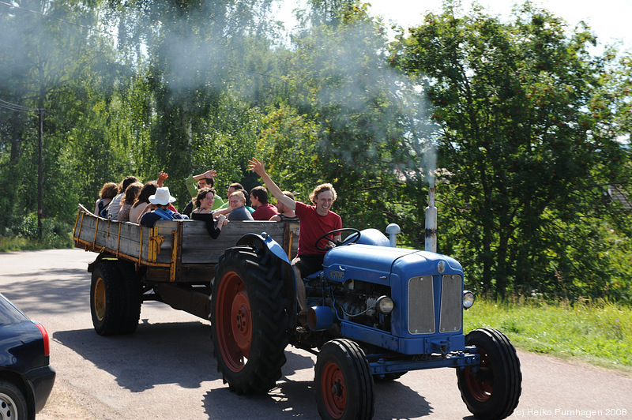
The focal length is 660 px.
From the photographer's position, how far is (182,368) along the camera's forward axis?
6.71 meters

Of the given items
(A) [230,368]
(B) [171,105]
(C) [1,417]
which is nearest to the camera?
(C) [1,417]

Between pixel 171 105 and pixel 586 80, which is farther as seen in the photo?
pixel 171 105

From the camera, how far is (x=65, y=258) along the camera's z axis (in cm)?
2200

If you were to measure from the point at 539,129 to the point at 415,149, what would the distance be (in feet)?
7.74

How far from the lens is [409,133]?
13.1 metres

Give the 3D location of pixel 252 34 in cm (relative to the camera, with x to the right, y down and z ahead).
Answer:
(-245, -676, 2530)

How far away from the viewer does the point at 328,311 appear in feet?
18.3

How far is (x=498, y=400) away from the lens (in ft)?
16.0

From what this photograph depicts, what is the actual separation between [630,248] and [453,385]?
7.53 m

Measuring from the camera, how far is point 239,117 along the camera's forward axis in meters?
29.1

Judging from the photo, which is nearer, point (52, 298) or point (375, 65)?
point (52, 298)

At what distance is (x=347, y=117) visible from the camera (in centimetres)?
1336

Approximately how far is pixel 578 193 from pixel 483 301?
316cm

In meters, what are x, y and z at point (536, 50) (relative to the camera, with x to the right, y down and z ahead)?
(4.16, -3.03, 12.45)

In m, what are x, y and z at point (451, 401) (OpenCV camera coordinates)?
(1.17, 1.65, 5.67)

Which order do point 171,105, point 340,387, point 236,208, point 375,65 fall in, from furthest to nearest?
point 171,105 > point 375,65 > point 236,208 > point 340,387

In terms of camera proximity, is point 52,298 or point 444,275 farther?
point 52,298

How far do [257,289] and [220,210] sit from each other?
3.09 m

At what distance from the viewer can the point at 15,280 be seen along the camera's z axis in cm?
1413

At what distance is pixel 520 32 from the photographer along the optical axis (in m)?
12.7

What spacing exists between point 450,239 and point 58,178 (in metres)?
27.7

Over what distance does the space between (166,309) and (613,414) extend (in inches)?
281
